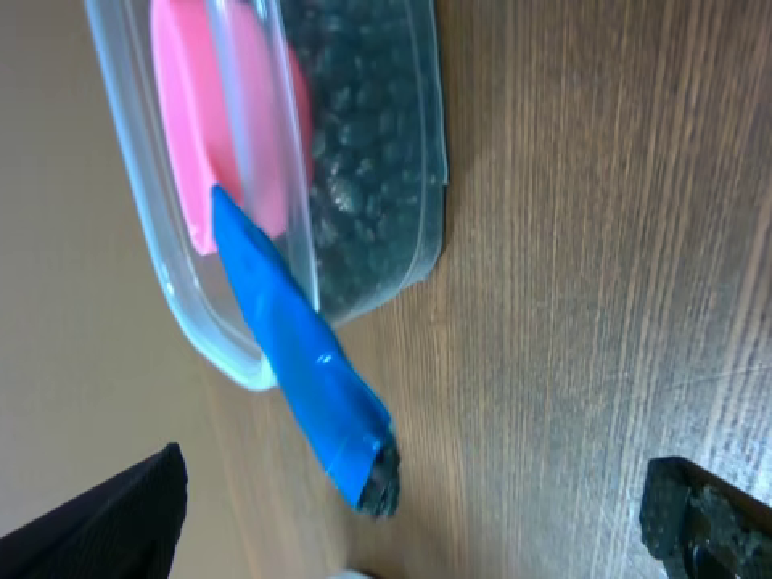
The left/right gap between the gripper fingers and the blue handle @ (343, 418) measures 1.2 cm left.
